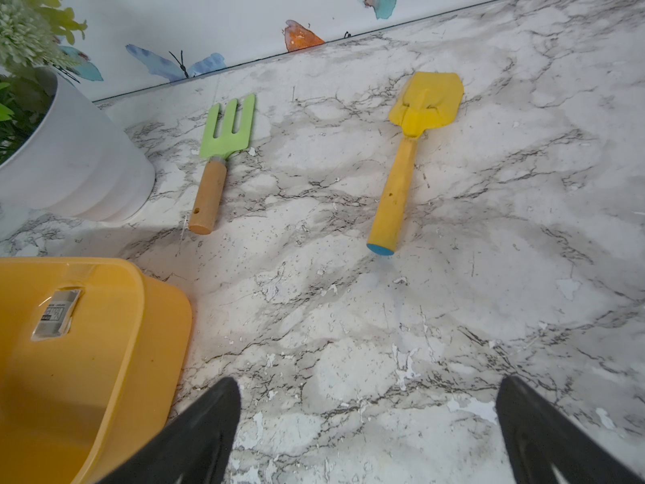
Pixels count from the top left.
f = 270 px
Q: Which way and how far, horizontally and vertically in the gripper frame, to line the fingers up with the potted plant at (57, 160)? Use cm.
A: 28.3 cm to the left; 3.8 cm up
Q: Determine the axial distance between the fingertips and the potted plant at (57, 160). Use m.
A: 0.189 m
